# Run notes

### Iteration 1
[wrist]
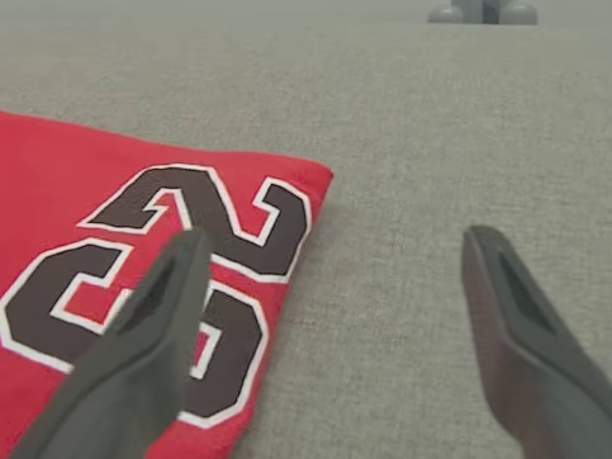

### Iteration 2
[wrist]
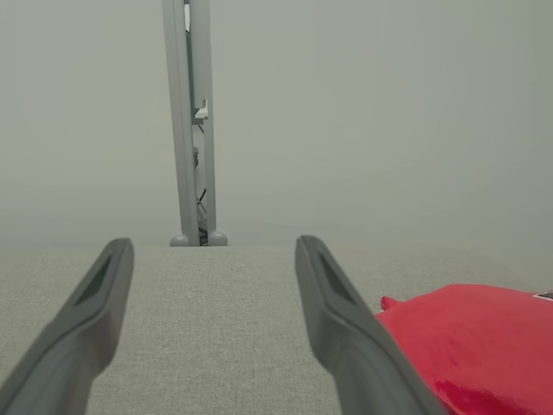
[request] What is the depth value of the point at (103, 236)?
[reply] 77.5 cm.
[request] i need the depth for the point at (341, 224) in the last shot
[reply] 83.3 cm.
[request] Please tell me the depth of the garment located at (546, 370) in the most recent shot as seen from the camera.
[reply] 26.4 cm.
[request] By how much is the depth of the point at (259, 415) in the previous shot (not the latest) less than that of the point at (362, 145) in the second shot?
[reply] 57.5 cm.
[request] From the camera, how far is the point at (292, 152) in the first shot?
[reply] 28.6 cm.
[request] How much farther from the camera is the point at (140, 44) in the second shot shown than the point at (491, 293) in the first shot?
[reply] 57.1 cm.
